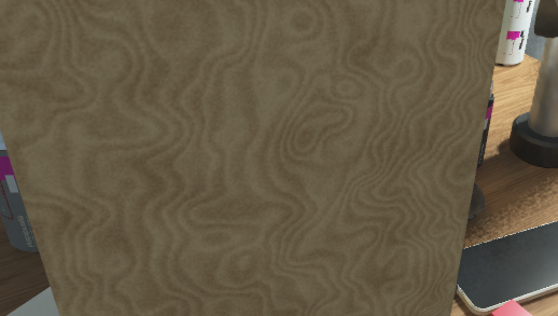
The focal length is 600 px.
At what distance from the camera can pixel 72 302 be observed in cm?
26.7

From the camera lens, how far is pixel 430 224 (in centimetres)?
31.2

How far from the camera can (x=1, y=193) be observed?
554 mm

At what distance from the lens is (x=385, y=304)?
33.6 centimetres

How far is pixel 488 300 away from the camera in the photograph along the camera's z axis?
1.658 feet

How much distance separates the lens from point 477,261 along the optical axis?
0.544 m

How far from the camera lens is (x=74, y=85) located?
215 mm

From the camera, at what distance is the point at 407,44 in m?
0.247
